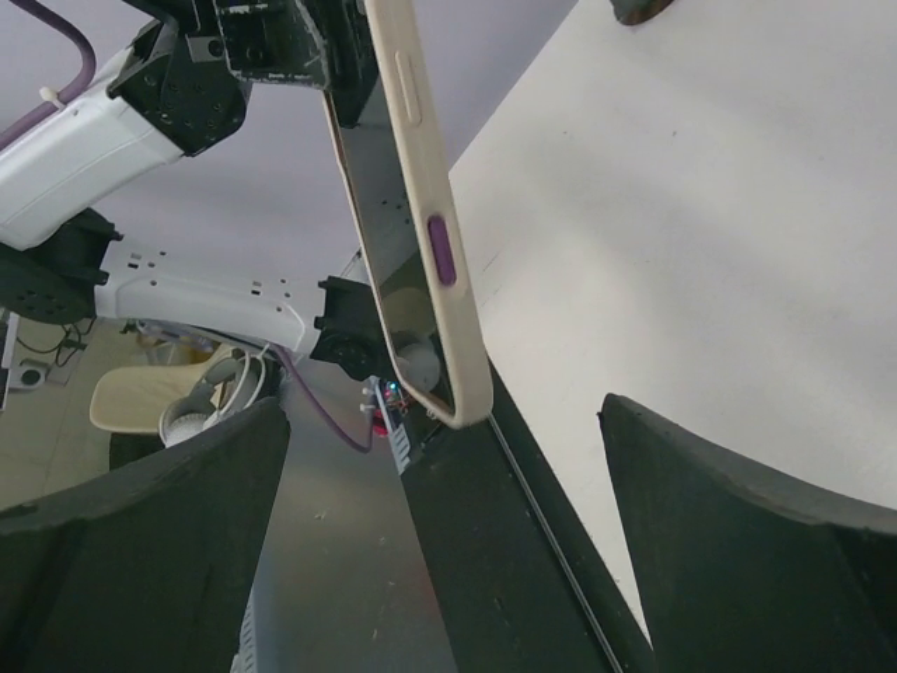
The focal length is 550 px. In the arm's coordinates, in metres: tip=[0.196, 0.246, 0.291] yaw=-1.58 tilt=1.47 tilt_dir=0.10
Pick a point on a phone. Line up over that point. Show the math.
Phone: pixel (421, 239)
Spot straight below the gripper: (458, 413)
Gap right in the image ≈ 0.018 m (measured parallel to the ground, though from here the point appears left of the landing spot)
Gap up in the image ≈ 0.034 m
Image right, in the arm's axes = (cos(yaw), sin(yaw)) = (cos(-1.58), sin(-1.58)) = (-0.009, -1.000)
Image up, in the arm's axes = (-sin(yaw), cos(yaw)) = (1.000, -0.009)
Move = gap right × image right + gap up × image up = 0.018 × (-0.009, -1.000) + 0.034 × (1.000, -0.009) = (0.034, -0.018) m
New position = tip + move = (0.196, 0.246) + (0.034, -0.018) = (0.230, 0.228) m
Distance to move = √(0.034² + (-0.018)²) = 0.038 m
Lined up to begin with (within 0.02 m)? 0.038 ≥ 0.02, so no
